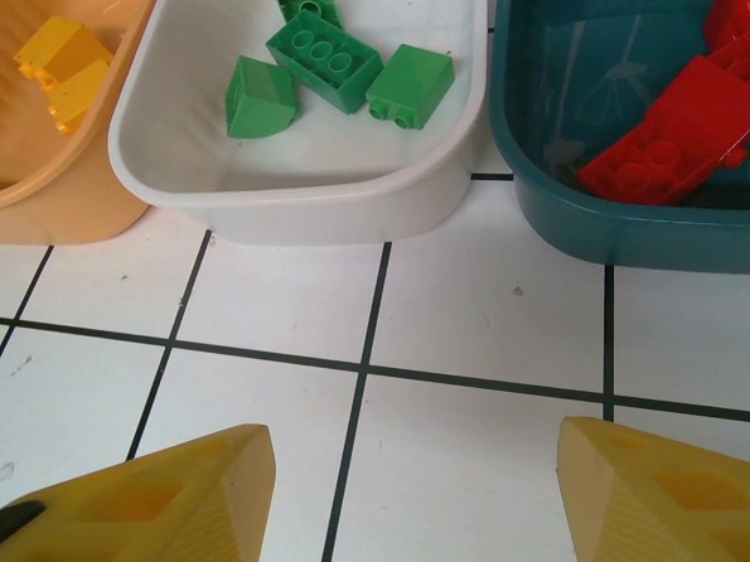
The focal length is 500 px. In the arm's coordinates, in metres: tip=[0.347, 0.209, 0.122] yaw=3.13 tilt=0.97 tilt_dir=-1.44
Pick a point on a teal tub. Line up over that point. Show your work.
Teal tub: at (654, 241)
Going straight down, the gripper lands at: (470, 488)
Gap right in the picture ≈ 0.072 m
Gap up in the picture ≈ 0.072 m
Picture right, in the arm's axes = (cos(yaw), sin(yaw)) = (cos(3.13), sin(3.13)) = (-1.000, 0.012)
Picture up, in the arm's axes = (-sin(yaw), cos(yaw)) = (-0.012, -1.000)
Move = gap right × picture right + gap up × picture up = 0.072 × (-1.000, 0.012) + 0.072 × (-0.012, -1.000) = (-0.073, -0.071) m
Target = tip + move = (0.347, 0.209) + (-0.073, -0.071) = (0.274, 0.138) m
Length of the move = √((-0.073)² + (-0.071)²) = 0.102 m
Lined up already (within 0.02 m)? 0.102 ≥ 0.02, so no
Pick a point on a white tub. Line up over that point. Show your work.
White tub: at (303, 198)
Going straight down, the gripper lands at: (470, 488)
Gap right in the picture ≈ -0.046 m
Gap up in the picture ≈ 0.092 m
Picture right, in the arm's axes = (cos(yaw), sin(yaw)) = (cos(3.13), sin(3.13)) = (-1.000, 0.012)
Picture up, in the arm's axes = (-sin(yaw), cos(yaw)) = (-0.012, -1.000)
Move = gap right × picture right + gap up × picture up = -0.046 × (-1.000, 0.012) + 0.092 × (-0.012, -1.000) = (0.045, -0.093) m
Target = tip + move = (0.347, 0.209) + (0.045, -0.093) = (0.392, 0.116) m
Length of the move = √(0.045² + (-0.093)²) = 0.103 m
Lined up already (within 0.02 m)? 0.103 ≥ 0.02, so no
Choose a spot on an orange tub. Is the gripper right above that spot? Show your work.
Orange tub: at (75, 198)
Going straight down, the gripper lands at: (470, 488)
Gap right in the picture ≈ -0.170 m
Gap up in the picture ≈ 0.125 m
Picture right, in the arm's axes = (cos(yaw), sin(yaw)) = (cos(3.13), sin(3.13)) = (-1.000, 0.012)
Picture up, in the arm's axes = (-sin(yaw), cos(yaw)) = (-0.012, -1.000)
Move = gap right × picture right + gap up × picture up = -0.170 × (-1.000, 0.012) + 0.125 × (-0.012, -1.000) = (0.169, -0.127) m
Target = tip + move = (0.347, 0.209) + (0.169, -0.127) = (0.516, 0.082) m
Length of the move = √(0.169² + (-0.127)²) = 0.211 m
Lined up (within 0.02 m)? 0.211 ≥ 0.02, so no
